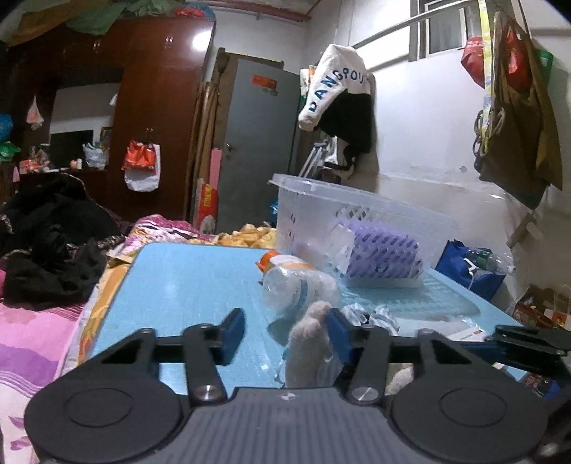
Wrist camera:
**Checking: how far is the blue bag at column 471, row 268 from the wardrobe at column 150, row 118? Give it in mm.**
Just about 2496mm.

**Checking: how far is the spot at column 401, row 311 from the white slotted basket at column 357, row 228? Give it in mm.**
Just about 120mm.

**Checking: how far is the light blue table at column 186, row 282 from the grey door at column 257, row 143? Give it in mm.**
Just about 2583mm.

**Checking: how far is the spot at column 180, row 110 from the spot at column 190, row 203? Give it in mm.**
Just about 914mm.

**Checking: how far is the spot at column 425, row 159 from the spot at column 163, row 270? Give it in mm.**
Just about 1161mm.

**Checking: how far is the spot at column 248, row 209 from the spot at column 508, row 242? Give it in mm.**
Just about 2458mm.

